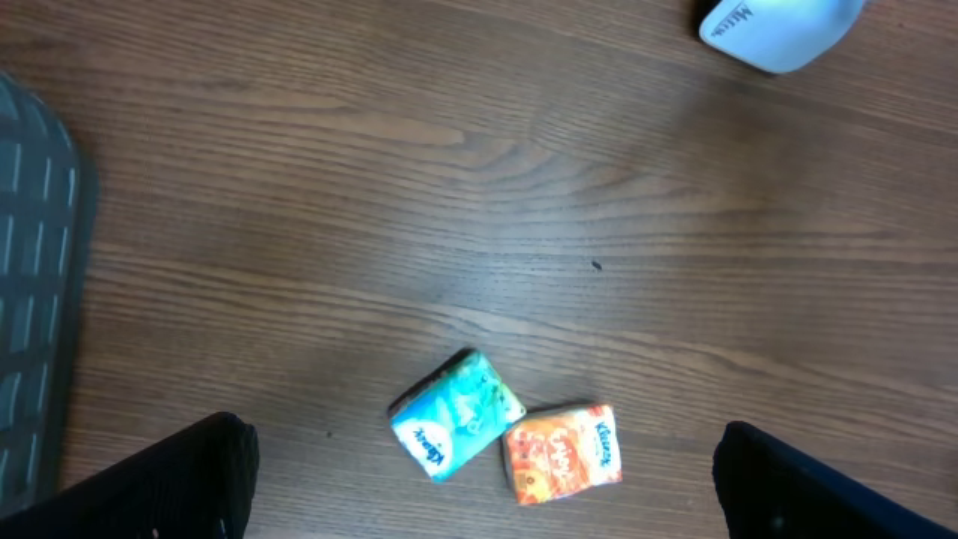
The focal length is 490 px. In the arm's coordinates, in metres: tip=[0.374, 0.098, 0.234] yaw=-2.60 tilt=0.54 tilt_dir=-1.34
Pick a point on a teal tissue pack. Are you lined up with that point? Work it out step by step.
Teal tissue pack: at (457, 413)
Where the gripper would land: (414, 338)
Error right in the image ≈ 0.026 m
Error up in the image ≈ -0.046 m
Image right, in the arm's axes = (cos(yaw), sin(yaw)) = (cos(-2.60), sin(-2.60)) = (-0.857, -0.516)
Image up, in the arm's axes = (-sin(yaw), cos(yaw)) = (0.516, -0.857)
Move = error right × image right + error up × image up = 0.026 × (-0.857, -0.516) + (-0.046) × (0.516, -0.857) = (-0.046, 0.026) m
New position = tip + move = (0.374, 0.098) + (-0.046, 0.026) = (0.328, 0.124) m
Distance to move = √((-0.046)² + 0.026²) = 0.053 m
Lined up (within 0.02 m)? 0.053 ≥ 0.02, so no
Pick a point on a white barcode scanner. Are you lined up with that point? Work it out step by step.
White barcode scanner: at (773, 32)
Where the gripper would land: (414, 338)
Error right in the image ≈ 0.246 m
Error up in the image ≈ 0.219 m
Image right, in the arm's axes = (cos(yaw), sin(yaw)) = (cos(-2.60), sin(-2.60)) = (-0.857, -0.516)
Image up, in the arm's axes = (-sin(yaw), cos(yaw)) = (0.516, -0.857)
Move = error right × image right + error up × image up = 0.246 × (-0.857, -0.516) + 0.219 × (0.516, -0.857) = (-0.098, -0.315) m
New position = tip + move = (0.374, 0.098) + (-0.098, -0.315) = (0.276, -0.217) m
Distance to move = √((-0.098)² + (-0.315)²) = 0.330 m
Lined up (within 0.02 m)? 0.330 ≥ 0.02, so no
